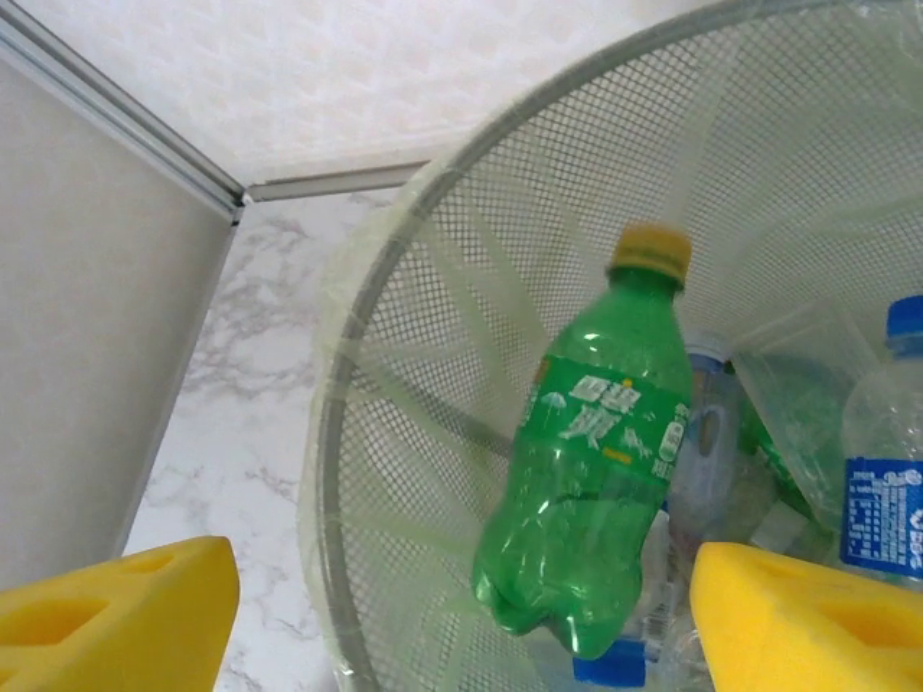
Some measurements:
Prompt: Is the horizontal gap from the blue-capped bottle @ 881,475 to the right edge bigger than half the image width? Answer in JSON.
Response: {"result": "no"}

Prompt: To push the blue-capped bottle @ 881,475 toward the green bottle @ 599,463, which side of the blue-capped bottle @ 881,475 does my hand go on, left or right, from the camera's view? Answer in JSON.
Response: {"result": "right"}

